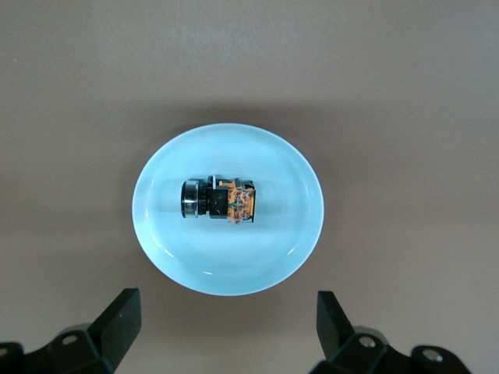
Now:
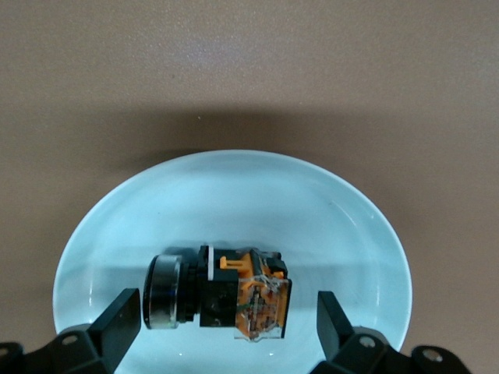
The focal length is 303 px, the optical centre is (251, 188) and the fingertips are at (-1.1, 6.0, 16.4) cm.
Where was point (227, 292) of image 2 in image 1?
[223, 195]
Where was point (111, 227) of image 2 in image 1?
[161, 167]
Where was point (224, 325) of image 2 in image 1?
[221, 213]
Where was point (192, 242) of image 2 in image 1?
[203, 175]
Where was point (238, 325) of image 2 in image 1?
[229, 214]
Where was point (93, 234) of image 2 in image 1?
[151, 172]
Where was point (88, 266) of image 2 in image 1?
[149, 189]
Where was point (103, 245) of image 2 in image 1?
[156, 178]
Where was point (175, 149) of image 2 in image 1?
[194, 124]
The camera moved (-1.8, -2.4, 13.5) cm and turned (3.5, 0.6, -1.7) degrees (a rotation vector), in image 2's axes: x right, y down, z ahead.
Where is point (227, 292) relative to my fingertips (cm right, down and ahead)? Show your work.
Same point in image 1: (223, 195)
Lens distortion: small
With the camera's turn undone = (223, 195) rotated by (-3.5, -0.6, 1.7) degrees = (219, 213)
Shift in y = 213 - 292 = -79 px
Pixels from centre = 213 - 188 = 25 px
Depth = (focal length × move down - pixels from centre × move ahead) / shift = (303 × (-2.4) - 25 × 13.5) / (-79) = (-727.2 - 337.5) / (-79) = -1064.7 / (-79) = 13.5 cm
Right of the camera = (x - centre x) × depth / focal length = (227 - 251) × 13.5 / 303 = -1.1 cm
Down from the camera = (y - centre y) × depth / focal length = (292 - 188) × 13.5 / 303 = 4.6 cm
From the fingertips = (right, down, depth) - fingertips = (-1.1, 4.6, 13.5) - (-1.1, 6.0, 16.4) = (0.0, -1.4, -2.9) cm
Is that point where the fingertips would close? maybe
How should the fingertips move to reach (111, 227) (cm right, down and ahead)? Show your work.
Same point in image 1: (161, 167)
Lens distortion: small
With the camera's turn undone = (161, 167) rotated by (-3.5, -0.6, 1.7) degrees = (158, 183)
Shift in x = 158 - 111 = 47 px
Pixels from centre = 158 - 251 = -93 px
Depth = (focal length × move right - pixels from centre × move ahead) / shift = (303 × (-1.8) - (-93) × 13.5) / 47 = (-545.4 - (-1255.5)) / 47 = 710.1 / 47 = 15.1 cm
Right of the camera = (x - centre x) × depth / focal length = (111 - 251) × 15.1 / 303 = -7.0 cm
Down from the camera = (y - centre y) × depth / focal length = (227 - 188) × 15.1 / 303 = 1.9 cm
From the fingertips = (right, down, depth) - fingertips = (-7.0, 1.9, 15.1) - (-1.1, 6.0, 16.4) = (-5.9, -4.1, -1.3) cm
Is that point where the fingertips would close? no
